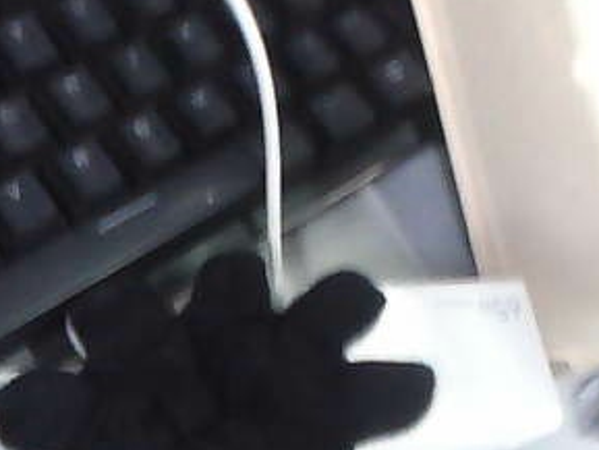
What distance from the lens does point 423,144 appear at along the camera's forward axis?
289 millimetres

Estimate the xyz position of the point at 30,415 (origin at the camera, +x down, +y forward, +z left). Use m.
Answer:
(0.040, 0.196, 0.057)

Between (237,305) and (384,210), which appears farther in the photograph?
(384,210)

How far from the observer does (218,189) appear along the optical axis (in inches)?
9.63

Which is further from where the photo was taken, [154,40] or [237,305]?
[154,40]

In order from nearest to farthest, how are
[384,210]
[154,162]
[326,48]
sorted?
[154,162]
[326,48]
[384,210]

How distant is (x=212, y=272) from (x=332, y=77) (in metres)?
0.076

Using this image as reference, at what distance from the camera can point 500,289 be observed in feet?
0.872

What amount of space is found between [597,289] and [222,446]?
12.8 centimetres

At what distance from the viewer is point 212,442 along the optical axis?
0.663 feet

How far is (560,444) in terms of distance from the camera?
28.8cm

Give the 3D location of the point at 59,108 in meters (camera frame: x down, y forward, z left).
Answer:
(-0.030, 0.237, 0.061)

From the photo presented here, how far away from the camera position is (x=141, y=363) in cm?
21.1

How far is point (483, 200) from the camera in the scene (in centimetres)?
27.7

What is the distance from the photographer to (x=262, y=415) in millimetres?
206

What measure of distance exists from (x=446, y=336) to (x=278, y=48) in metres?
0.093

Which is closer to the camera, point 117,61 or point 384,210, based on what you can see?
point 117,61

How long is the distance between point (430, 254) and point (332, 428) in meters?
0.113

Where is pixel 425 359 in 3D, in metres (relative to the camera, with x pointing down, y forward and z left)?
(0.035, 0.249, -0.033)

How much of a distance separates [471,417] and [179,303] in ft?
0.268

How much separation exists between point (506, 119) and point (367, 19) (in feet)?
0.166

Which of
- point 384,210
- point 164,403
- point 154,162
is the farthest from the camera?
point 384,210

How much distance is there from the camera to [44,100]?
0.775 ft
